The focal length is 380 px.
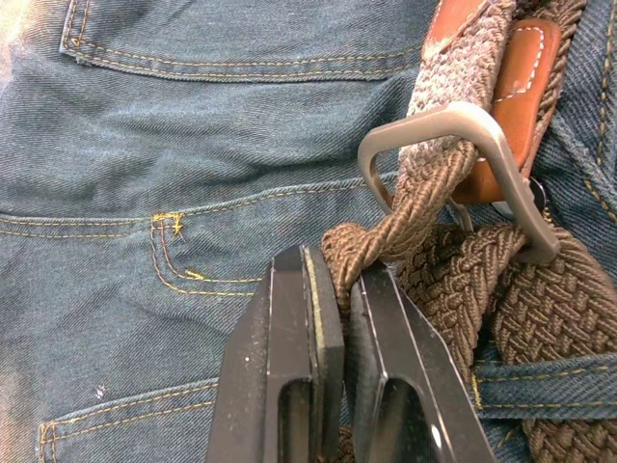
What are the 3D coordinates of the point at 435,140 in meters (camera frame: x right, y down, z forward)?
(0.027, -0.019, 0.079)

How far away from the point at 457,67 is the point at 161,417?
16.6 centimetres

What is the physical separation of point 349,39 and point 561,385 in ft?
0.486

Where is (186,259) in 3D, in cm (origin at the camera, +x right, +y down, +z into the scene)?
(-5.1, 1.2, 16.2)

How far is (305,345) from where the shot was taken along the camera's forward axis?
0.201 ft

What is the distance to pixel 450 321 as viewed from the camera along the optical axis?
0.083 metres

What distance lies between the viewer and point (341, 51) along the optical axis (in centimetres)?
16.3

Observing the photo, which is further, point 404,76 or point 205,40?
point 205,40

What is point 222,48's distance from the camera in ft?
0.610

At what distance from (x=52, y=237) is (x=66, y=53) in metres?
0.094

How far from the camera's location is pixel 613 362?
2.72 inches

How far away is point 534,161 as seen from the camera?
0.307 feet

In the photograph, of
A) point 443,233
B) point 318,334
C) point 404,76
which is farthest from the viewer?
point 404,76

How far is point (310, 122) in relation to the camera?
15.5 centimetres

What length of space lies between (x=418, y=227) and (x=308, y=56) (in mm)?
122

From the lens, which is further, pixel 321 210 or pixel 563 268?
pixel 321 210

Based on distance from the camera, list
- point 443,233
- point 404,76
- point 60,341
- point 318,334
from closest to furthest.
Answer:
point 318,334 < point 443,233 < point 404,76 < point 60,341

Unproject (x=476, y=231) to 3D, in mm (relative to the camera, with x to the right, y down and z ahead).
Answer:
(39, 0, 86)

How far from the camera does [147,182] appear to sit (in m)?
0.177

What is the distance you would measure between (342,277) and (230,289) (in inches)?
3.45

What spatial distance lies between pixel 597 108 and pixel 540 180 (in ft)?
0.066

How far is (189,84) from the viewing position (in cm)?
18.8

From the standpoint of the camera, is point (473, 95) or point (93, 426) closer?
point (473, 95)
